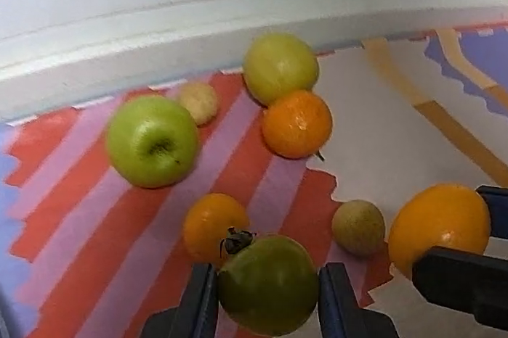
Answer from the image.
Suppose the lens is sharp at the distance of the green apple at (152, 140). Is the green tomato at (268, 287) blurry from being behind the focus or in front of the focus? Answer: In front of the focus.
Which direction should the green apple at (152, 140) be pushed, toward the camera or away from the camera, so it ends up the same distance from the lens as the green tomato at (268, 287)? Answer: Toward the camera.
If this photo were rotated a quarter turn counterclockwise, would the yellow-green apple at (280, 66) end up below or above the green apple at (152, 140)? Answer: Above.
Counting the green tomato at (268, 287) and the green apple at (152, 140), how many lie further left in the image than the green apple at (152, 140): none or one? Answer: None.
